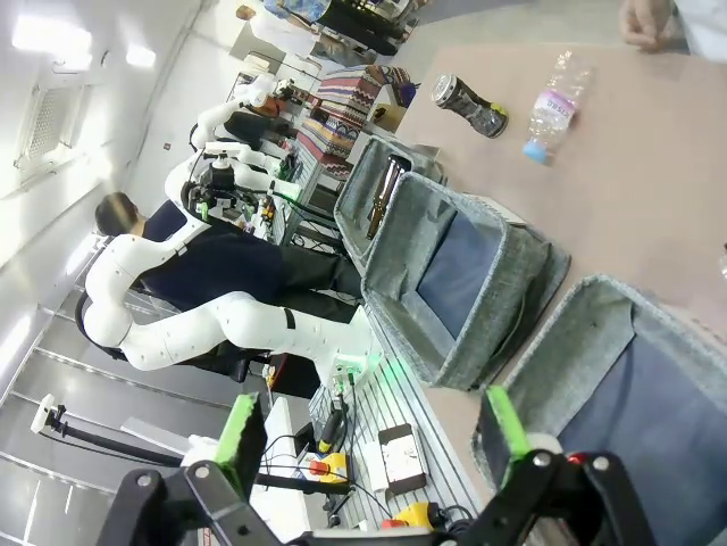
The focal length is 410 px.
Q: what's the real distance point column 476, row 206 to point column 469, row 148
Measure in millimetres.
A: Around 298 mm, point to point.
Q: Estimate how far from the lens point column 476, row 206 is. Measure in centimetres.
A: It's about 45.6 cm away.
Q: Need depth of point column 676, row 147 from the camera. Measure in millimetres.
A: Its depth is about 338 mm.
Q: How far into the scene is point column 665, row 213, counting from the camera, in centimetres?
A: 34.2 cm or so.
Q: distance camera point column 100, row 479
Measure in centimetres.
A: Point column 100, row 479 sits about 275.7 cm away.
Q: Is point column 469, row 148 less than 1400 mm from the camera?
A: yes
